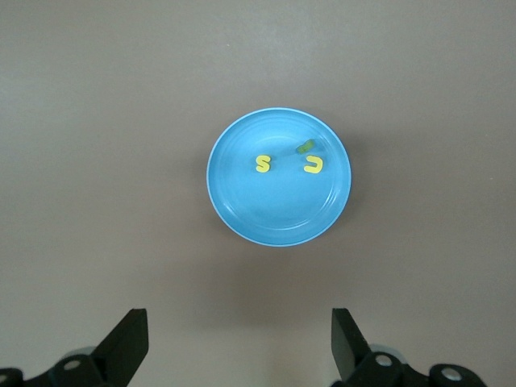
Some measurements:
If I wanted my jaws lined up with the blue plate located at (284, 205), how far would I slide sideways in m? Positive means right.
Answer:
+0.044
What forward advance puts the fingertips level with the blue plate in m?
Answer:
0.295
